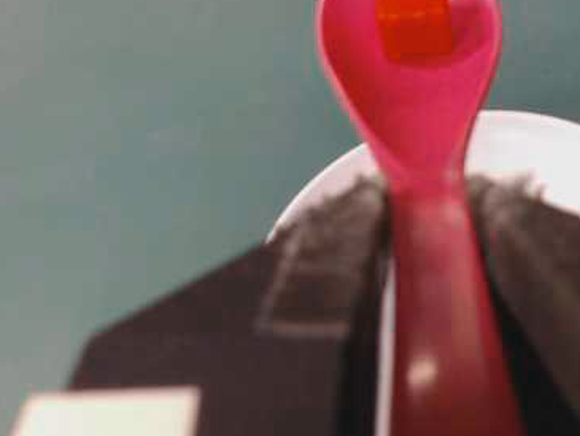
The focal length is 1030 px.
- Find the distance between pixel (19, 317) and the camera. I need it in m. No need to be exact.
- About 0.43 m.
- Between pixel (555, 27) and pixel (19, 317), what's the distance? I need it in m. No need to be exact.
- About 0.26 m.
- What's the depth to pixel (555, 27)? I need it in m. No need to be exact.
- About 0.44 m.
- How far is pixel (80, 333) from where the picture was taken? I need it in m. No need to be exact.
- About 0.42 m.
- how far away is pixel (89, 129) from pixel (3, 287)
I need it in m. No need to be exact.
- About 0.08 m.
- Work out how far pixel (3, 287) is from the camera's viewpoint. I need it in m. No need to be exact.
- About 0.44 m.
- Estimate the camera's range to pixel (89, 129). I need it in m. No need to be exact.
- About 0.47 m.
